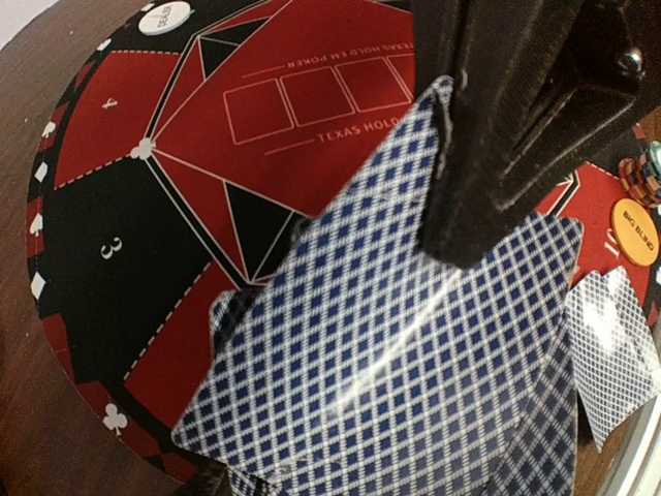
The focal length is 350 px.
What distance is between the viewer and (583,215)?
18.0 cm

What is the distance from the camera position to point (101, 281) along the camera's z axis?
15.4 centimetres

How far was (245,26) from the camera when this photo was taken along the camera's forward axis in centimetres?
21.9

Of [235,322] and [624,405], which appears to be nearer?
[235,322]

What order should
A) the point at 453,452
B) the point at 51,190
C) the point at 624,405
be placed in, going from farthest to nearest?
the point at 51,190
the point at 624,405
the point at 453,452

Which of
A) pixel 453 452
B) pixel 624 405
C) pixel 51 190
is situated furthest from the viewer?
pixel 51 190

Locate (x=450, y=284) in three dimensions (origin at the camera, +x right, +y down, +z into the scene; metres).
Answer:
(0.022, 0.005, 0.068)

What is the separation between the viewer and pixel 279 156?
0.593 ft

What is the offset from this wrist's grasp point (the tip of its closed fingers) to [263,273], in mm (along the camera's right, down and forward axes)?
(-37, -45, 67)

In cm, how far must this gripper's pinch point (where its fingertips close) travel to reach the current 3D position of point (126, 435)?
11.6

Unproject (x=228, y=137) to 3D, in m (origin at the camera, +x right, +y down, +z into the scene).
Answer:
(-0.064, -0.069, 0.184)

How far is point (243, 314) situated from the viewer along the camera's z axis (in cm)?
6.6

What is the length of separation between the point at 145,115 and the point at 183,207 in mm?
82

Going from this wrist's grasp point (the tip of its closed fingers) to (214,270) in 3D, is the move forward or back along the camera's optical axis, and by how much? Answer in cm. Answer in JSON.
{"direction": "forward", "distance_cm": 6.6}

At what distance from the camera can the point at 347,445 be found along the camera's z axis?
60 millimetres

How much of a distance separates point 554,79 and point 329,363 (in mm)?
77

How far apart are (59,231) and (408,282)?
20.7cm

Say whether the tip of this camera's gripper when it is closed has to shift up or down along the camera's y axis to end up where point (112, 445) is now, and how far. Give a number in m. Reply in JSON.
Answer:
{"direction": "down", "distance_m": 0.041}

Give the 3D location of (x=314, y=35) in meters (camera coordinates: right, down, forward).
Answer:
(-0.019, -0.161, 0.216)

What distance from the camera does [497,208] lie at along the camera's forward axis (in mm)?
61

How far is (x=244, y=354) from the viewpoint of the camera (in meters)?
0.056

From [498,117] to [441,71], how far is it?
0.015m

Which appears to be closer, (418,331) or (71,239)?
(418,331)

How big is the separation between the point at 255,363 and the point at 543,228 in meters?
0.067

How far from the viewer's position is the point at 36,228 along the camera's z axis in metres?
0.161

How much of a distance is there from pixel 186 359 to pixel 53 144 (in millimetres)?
189

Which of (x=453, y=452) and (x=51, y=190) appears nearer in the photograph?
(x=453, y=452)
